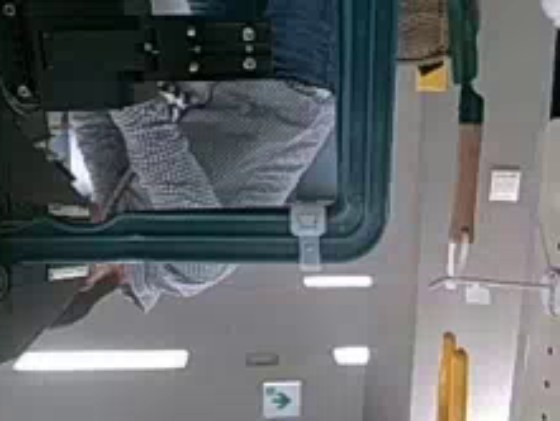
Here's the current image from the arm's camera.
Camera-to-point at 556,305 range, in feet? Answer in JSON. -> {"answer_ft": 1.4}
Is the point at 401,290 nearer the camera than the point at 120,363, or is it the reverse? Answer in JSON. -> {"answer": "point at 401,290"}
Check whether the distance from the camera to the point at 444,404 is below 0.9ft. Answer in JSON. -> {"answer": false}
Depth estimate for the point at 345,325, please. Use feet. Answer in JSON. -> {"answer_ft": 11.8}
